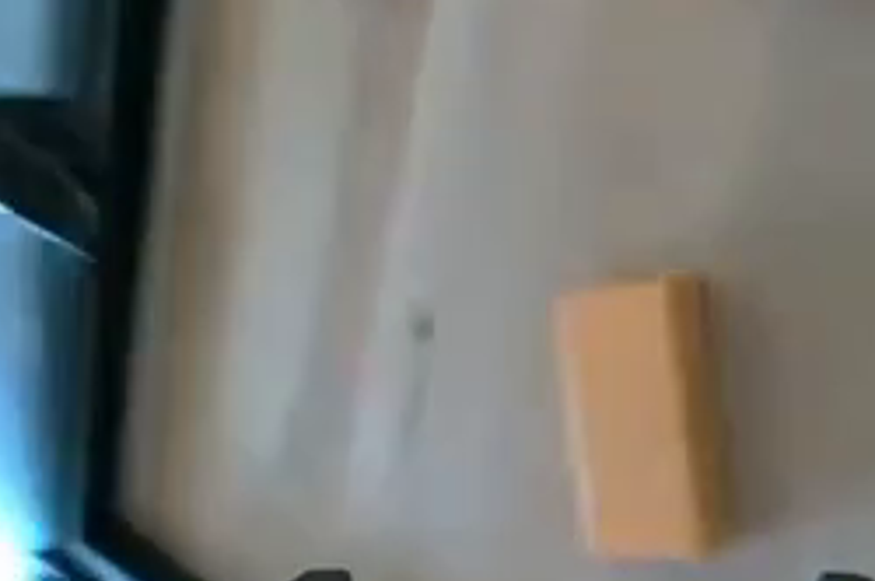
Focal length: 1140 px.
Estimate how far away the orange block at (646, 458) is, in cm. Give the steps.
Physical size ≈ 6.0 cm
Opposite edges: (629, 286), (657, 557)
Apparent size = √((657 - 629)² + (557 - 286)²) = 272 px
Depth = focal length × physical size / apparent size = 1140 × 6.0 / 272 = 25.1 cm
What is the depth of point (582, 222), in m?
0.259
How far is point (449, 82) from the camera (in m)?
0.274
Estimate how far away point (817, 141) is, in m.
0.223
